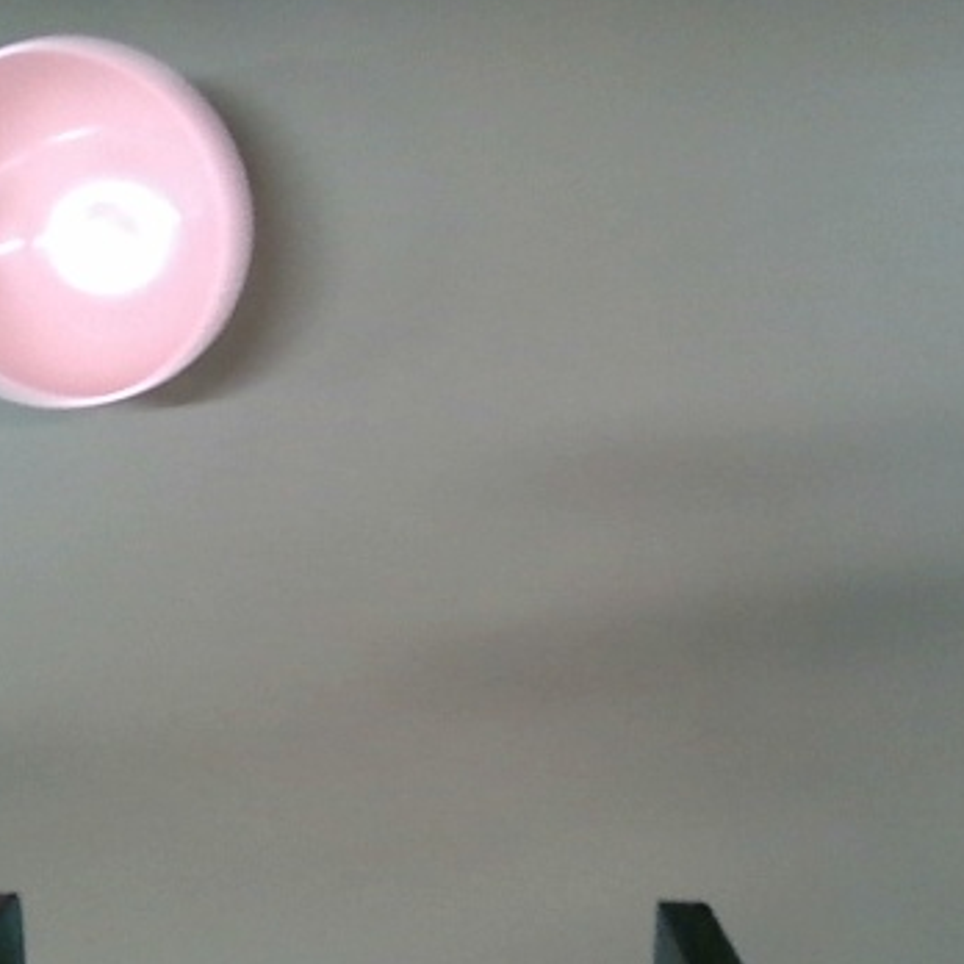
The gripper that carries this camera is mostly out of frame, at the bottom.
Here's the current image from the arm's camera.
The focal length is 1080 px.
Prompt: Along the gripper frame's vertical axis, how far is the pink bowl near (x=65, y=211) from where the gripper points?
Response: Roughly 16 cm up.

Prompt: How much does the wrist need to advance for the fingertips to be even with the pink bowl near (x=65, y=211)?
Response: About 30 cm, forward only.

